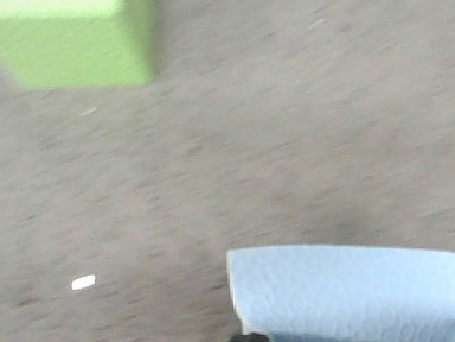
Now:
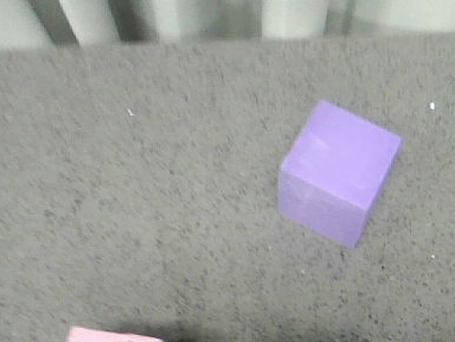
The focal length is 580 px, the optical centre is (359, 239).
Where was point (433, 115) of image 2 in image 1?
out of view
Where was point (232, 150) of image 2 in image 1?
out of view
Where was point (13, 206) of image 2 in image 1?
out of view
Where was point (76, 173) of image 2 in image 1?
out of view
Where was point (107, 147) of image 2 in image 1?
out of view
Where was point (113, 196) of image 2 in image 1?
out of view
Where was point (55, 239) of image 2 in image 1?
out of view
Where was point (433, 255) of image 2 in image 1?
out of view
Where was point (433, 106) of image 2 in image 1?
out of view
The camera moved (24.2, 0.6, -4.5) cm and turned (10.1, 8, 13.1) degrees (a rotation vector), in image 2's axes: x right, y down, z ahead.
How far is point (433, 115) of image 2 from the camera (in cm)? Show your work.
Match in image 1: out of view, so can't triangulate
Depth ≈ 46.1 cm
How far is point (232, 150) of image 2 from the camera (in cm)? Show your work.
Match in image 1: out of view, so can't triangulate
Depth ≈ 41.7 cm
